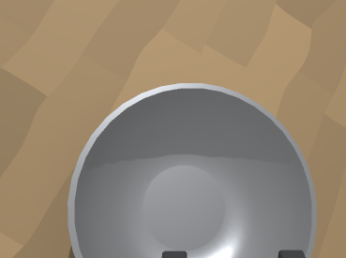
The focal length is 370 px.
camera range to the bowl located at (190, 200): 22.8 centimetres
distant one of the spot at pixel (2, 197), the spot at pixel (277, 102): The spot at pixel (277, 102)
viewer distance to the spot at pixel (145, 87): 24.5 centimetres
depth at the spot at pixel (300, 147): 25.7 centimetres
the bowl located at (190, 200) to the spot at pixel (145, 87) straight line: 7.9 centimetres
